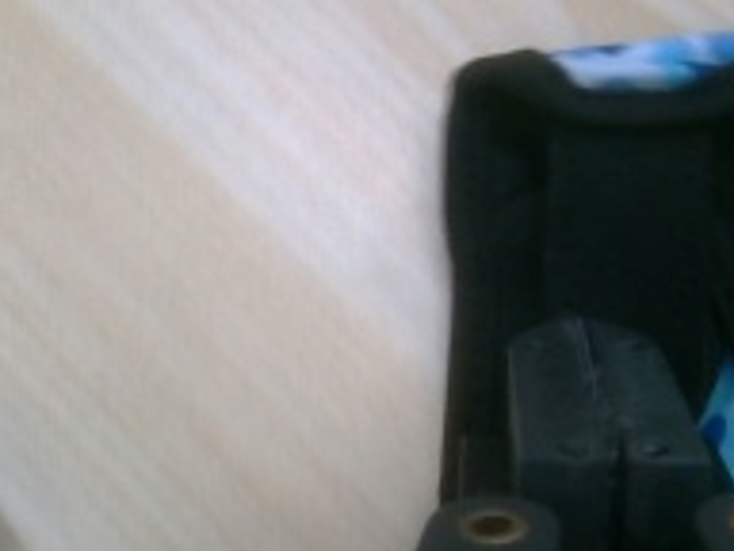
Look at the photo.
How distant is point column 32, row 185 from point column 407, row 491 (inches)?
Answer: 2.9 in
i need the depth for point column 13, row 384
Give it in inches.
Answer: 5.0 in
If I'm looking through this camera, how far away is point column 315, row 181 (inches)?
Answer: 5.2 in
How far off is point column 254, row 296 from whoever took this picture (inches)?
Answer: 5.0 in
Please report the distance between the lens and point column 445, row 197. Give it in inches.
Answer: 4.8 in
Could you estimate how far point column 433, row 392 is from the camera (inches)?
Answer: 4.6 in
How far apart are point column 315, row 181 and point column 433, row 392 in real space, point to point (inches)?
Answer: 1.5 in
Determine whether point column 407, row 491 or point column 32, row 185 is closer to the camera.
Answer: Point column 407, row 491
